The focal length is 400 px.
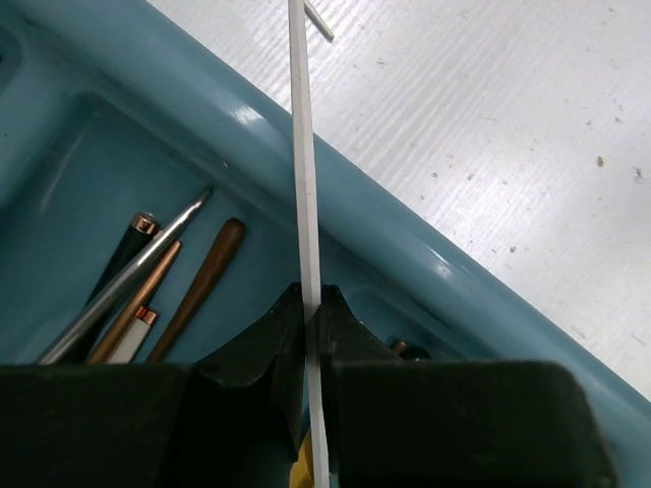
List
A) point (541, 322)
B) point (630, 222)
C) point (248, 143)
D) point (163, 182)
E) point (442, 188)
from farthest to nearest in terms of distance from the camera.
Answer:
1. point (630, 222)
2. point (442, 188)
3. point (163, 182)
4. point (541, 322)
5. point (248, 143)

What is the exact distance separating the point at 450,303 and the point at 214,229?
0.377 feet

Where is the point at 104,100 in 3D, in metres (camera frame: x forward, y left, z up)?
(0.134, 0.076, 0.051)

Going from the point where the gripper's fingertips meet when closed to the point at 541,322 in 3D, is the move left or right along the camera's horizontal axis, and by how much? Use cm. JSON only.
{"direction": "right", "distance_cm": 7.6}

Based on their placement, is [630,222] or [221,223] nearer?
[221,223]

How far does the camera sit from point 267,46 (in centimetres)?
18.6

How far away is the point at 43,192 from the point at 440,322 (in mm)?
155

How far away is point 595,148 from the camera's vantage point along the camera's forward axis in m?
0.221

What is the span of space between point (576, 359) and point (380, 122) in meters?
0.134

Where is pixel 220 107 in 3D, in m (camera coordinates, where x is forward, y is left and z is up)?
(0.103, 0.028, 0.037)

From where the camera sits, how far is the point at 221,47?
183 millimetres

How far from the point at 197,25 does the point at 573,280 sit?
242mm

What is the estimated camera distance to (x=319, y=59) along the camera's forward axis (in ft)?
0.626

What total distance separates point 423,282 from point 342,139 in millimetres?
104

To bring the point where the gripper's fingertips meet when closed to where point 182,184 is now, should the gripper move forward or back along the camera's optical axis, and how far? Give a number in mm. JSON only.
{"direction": "forward", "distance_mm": 30}

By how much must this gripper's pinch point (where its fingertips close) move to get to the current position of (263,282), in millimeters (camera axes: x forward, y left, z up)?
(45, 26, 0)

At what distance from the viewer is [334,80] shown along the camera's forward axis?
0.634 ft

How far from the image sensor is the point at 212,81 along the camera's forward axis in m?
0.102

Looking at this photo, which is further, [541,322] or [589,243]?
[589,243]

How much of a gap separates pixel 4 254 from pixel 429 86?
0.203m

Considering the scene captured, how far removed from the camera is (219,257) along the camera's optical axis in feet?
0.602

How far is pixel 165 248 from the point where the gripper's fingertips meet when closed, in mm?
79

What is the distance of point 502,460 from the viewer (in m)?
0.029

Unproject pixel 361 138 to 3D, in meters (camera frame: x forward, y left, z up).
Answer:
(0.200, -0.017, 0.056)

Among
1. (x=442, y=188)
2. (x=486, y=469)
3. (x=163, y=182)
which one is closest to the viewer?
(x=486, y=469)

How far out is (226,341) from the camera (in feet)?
0.639

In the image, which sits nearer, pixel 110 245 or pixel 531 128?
pixel 110 245
